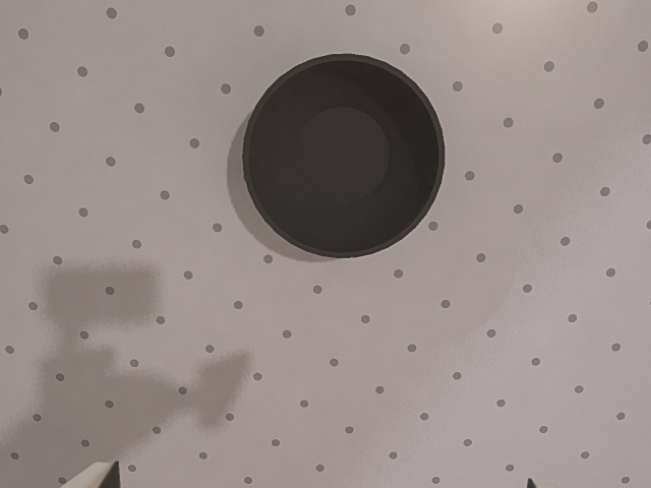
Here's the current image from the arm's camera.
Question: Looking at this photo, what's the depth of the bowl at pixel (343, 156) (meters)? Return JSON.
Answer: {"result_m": 0.271}

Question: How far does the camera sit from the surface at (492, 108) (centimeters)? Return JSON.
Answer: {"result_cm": 26.8}

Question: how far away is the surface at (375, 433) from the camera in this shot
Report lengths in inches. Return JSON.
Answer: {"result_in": 12.6}

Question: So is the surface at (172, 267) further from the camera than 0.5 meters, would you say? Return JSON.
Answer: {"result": false}

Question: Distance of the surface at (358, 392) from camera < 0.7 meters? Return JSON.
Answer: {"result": true}

